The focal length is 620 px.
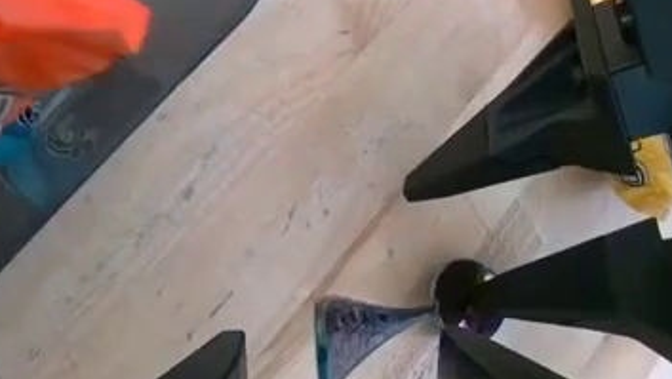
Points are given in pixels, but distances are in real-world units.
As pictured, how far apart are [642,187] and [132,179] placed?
0.214 m

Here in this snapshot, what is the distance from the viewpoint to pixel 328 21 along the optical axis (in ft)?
0.696

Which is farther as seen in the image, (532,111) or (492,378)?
(532,111)

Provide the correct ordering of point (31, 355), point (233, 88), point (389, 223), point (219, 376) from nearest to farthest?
1. point (219, 376)
2. point (31, 355)
3. point (233, 88)
4. point (389, 223)

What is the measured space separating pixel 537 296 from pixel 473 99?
0.260ft

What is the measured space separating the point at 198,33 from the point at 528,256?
0.168 m

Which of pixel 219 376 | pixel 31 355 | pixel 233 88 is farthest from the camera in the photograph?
pixel 233 88

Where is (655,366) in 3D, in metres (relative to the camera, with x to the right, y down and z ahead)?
(0.167, 0.093, 0.331)

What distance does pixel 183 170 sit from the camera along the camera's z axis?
0.182 metres

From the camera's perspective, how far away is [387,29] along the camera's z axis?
227mm

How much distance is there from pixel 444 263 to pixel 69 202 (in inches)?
5.59

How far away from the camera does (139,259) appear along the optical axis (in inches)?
6.82

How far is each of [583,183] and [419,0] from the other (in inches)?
4.71

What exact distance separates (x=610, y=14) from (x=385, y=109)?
0.254 ft

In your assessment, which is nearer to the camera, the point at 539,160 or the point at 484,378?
the point at 484,378

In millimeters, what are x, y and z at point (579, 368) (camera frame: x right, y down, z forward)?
(114, 84, 293)

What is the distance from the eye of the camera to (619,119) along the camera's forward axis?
0.577 feet

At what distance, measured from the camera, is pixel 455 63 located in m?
0.246

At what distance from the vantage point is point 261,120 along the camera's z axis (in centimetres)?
19.7

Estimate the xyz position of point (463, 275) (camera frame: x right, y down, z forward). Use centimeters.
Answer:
(4.9, 3.4, 24.4)

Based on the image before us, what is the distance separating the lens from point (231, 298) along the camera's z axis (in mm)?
190

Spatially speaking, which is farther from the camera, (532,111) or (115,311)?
(532,111)

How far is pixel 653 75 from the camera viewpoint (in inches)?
6.25
